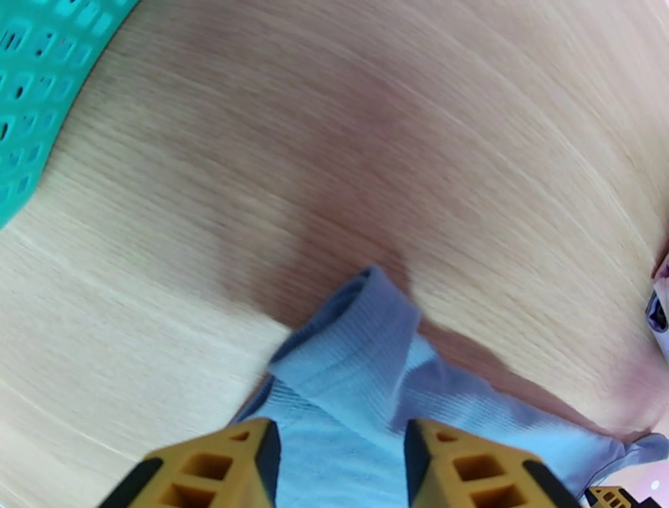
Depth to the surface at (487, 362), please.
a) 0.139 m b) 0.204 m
a) 0.139 m
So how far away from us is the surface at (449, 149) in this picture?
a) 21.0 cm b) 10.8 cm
b) 10.8 cm
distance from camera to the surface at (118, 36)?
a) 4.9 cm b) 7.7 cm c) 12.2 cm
b) 7.7 cm
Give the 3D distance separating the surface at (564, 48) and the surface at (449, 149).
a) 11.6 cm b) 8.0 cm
b) 8.0 cm
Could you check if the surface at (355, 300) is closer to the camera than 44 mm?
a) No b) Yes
a) No
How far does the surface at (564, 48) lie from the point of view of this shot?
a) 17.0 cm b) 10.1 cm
b) 10.1 cm
